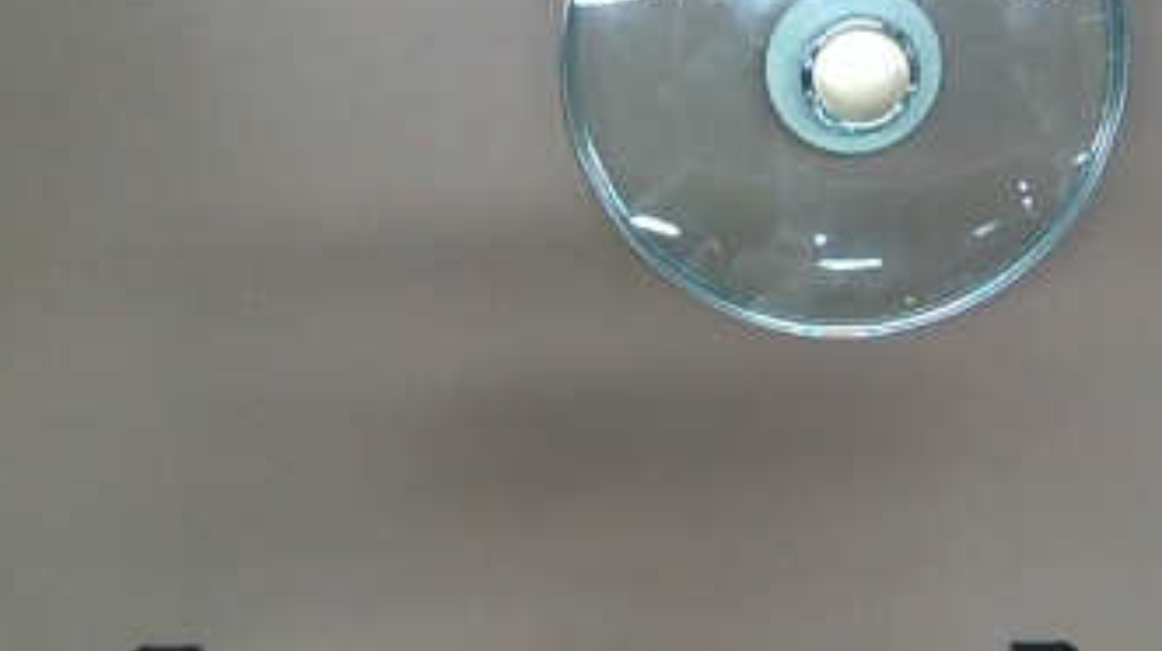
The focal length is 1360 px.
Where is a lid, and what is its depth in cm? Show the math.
Position in the image: (841, 54)
Edge pixels: (561, 54), (1125, 54)
Apparent size = 1125 - 561 = 564 px
Physical size ≈ 23.7 cm
Distance from the camera = focal length · physical size / apparent size = 1360 · 23.7 / 564 = 57.1 cm
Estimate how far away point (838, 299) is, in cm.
59.2
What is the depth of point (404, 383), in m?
0.597
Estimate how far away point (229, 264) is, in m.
0.586
